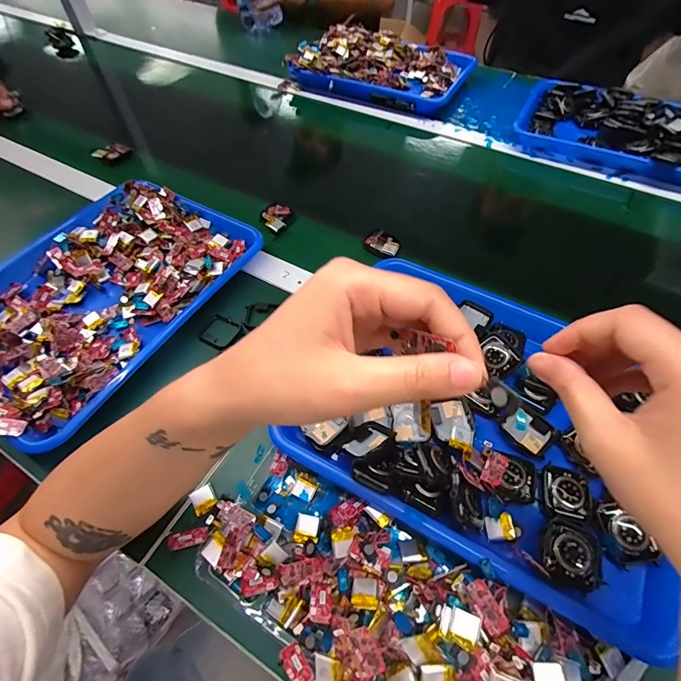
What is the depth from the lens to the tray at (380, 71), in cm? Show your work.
Opposite edges: (286, 54), (458, 90)
Actual span across the view ≈ 35.1 cm
Apparent span = √((458 − 286)² + (90 − 54)²) = 176 px
Focal length ≈ 380 px
Depth = focal length × actual span ÷ apparent span = 380 × 35.1 ÷ 176 = 75.8 cm
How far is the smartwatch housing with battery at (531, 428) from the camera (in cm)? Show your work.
Opposite edges: (507, 415), (548, 447)
Actual span across the view ≈ 4.5 cm
Apparent span = √((548 − 507)² + (447 − 415)²) = 52 px
Depth = focal length × actual span ÷ apparent span = 380 × 4.5 ÷ 52 = 32.9 cm
